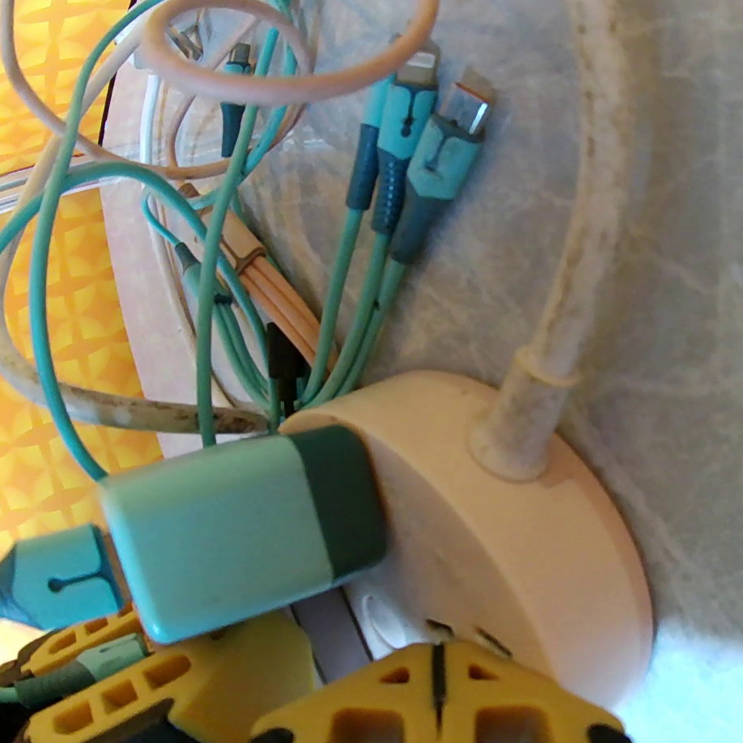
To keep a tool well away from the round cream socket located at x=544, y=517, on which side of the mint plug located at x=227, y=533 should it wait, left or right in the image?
left
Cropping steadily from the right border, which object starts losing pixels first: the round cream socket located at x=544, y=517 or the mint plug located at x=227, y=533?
the round cream socket
